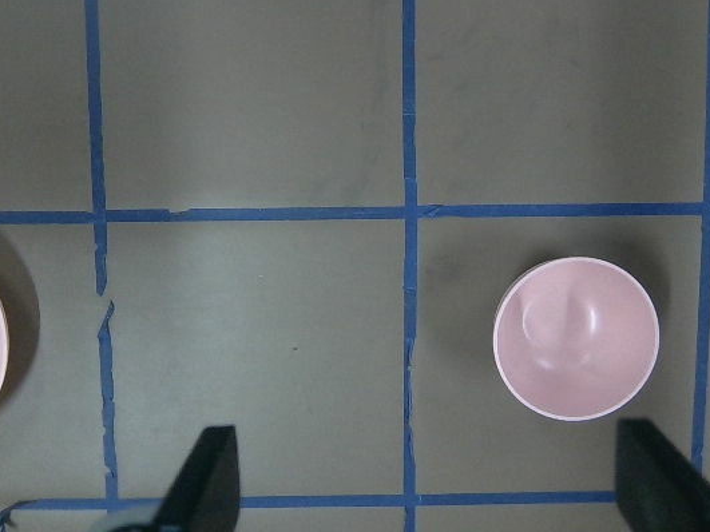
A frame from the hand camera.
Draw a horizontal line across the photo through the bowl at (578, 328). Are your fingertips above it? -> no
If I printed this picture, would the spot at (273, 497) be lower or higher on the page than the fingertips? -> lower
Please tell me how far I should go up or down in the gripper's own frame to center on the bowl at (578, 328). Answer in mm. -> down 68
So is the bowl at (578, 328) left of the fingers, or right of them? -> right
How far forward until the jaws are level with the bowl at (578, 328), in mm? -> 328
